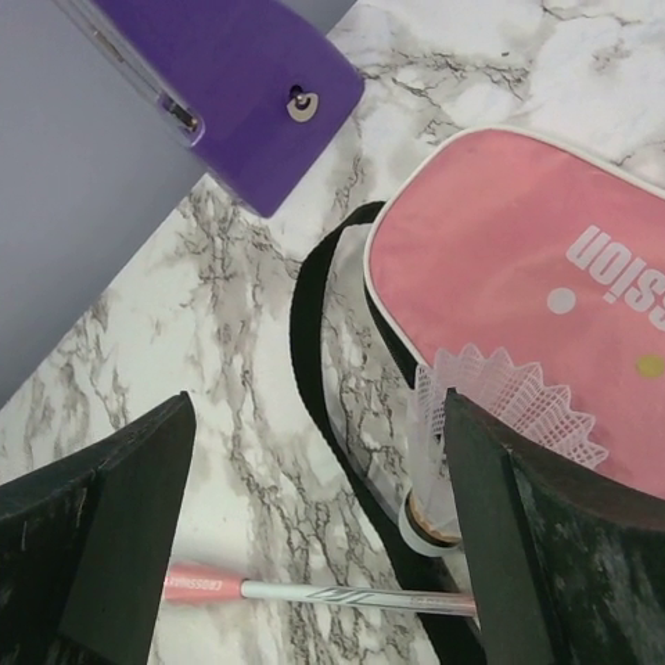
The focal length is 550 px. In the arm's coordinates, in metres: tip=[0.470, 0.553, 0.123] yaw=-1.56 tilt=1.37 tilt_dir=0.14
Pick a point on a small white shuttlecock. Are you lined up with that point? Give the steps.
Small white shuttlecock: at (510, 391)
Where the gripper would land if it went straight down: (457, 470)
Error right in the picture ≈ 0.037 m
Error up in the picture ≈ 0.015 m
Picture right, in the arm's axes = (cos(yaw), sin(yaw)) = (cos(-1.56), sin(-1.56)) = (0.011, -1.000)
Picture up, in the arm's axes = (-sin(yaw), cos(yaw)) = (1.000, 0.011)
Move = error right × picture right + error up × picture up = 0.037 × (0.011, -1.000) + 0.015 × (1.000, 0.011) = (0.015, -0.037) m
Target = tip + move = (0.470, 0.553) + (0.015, -0.037) = (0.485, 0.516) m
Distance to move = √(0.015² + (-0.037)²) = 0.040 m
Lined up (within 0.02 m)? 0.040 ≥ 0.02, so no
